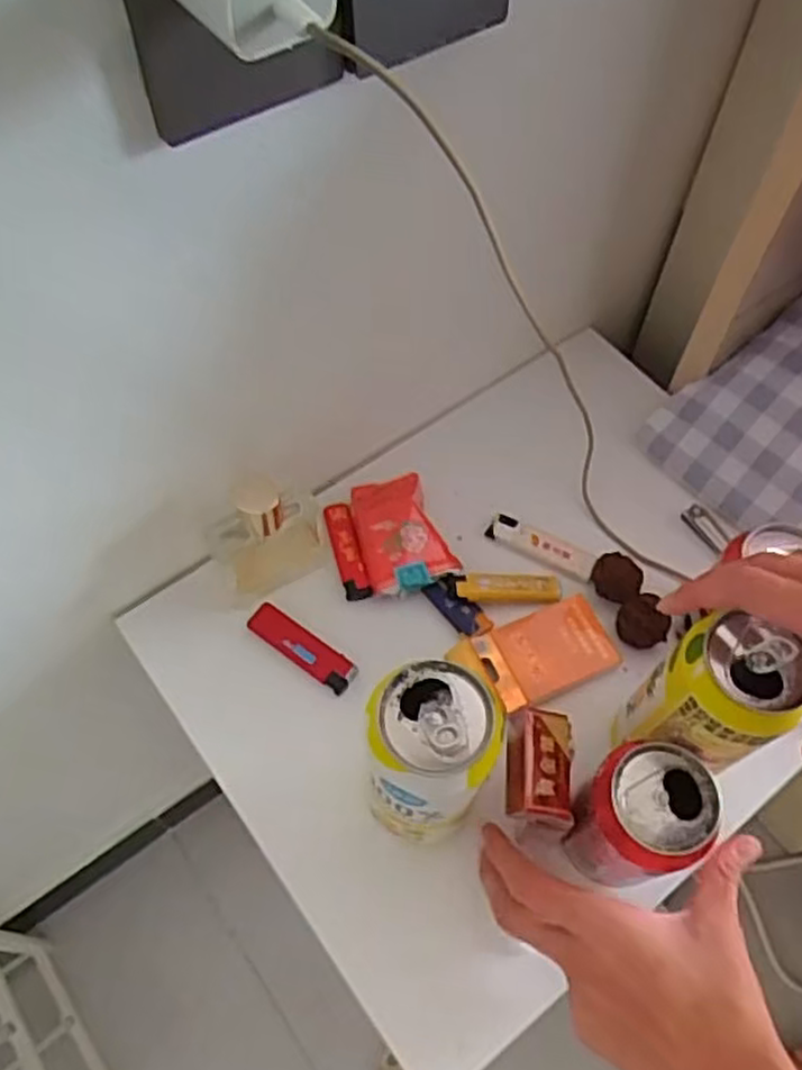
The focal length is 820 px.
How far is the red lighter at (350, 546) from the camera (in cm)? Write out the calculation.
Edge pixels: (333, 503), (360, 600)
Real size ≈ 7.3 cm
Size in the image = sqrt((360 - 333)^2 + (600 - 503)^2) = 101 px
Depth = focal length * real size / size in the image = 820 * 7.3 / 101 = 59.3 cm
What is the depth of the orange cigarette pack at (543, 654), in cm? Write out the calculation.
Edge pixels: (447, 658), (587, 600)
Real size ≈ 10.2 cm
Size in the image = sqrt((587 - 447)^2 + (658 - 600)^2) = 152 px
Depth = focal length * real size / size in the image = 820 * 10.2 / 152 = 55.0 cm
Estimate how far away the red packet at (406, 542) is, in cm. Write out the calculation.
Edge pixels: (385, 481), (421, 585)
Real size ≈ 7.9 cm
Size in the image = sqrt((421 - 385)^2 + (585 - 481)^2) = 110 px
Depth = focal length * real size / size in the image = 820 * 7.9 / 110 = 58.9 cm
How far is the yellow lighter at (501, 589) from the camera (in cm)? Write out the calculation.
Edge pixels: (439, 582), (560, 582)
Real size ≈ 8.4 cm
Size in the image = 560 - 439 = 121 px
Depth = focal length * real size / size in the image = 820 * 8.4 / 121 = 56.9 cm
